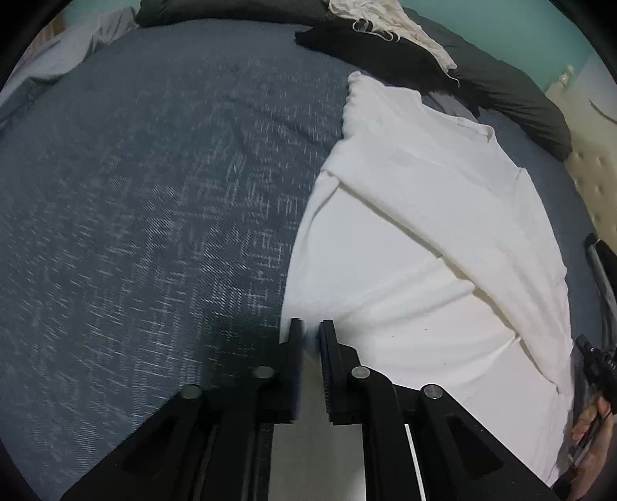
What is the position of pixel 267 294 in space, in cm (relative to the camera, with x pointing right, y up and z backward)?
(-2.3, -1.7, -12.7)

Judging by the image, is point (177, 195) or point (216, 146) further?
point (216, 146)

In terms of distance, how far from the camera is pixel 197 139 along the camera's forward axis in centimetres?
15.9

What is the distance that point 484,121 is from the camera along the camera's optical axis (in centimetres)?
36.8

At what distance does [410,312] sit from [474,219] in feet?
0.406

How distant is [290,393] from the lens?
0.237ft

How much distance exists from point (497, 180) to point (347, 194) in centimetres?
24.9

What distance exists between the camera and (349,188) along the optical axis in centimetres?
16.6

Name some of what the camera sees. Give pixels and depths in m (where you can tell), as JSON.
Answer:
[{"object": "blue patterned bedspread", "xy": [154, 193], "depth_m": 0.132}, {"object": "white shirt", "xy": [443, 231], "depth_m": 0.166}, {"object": "dark grey duvet", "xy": [521, 100]}, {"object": "crumpled white garment", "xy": [385, 19]}, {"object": "cream tufted headboard", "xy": [594, 162]}]

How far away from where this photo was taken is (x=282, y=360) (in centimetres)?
9.0

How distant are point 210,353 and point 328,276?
79 mm

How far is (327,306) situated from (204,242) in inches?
3.14

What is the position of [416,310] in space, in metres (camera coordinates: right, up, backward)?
(0.071, -0.032, -0.143)

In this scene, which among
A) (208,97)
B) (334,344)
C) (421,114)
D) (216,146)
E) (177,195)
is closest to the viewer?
(334,344)

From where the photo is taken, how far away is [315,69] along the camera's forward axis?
0.852ft

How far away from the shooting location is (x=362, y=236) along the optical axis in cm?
15.4

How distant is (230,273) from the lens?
0.127 meters

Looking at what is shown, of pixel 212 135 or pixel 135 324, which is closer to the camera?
pixel 135 324
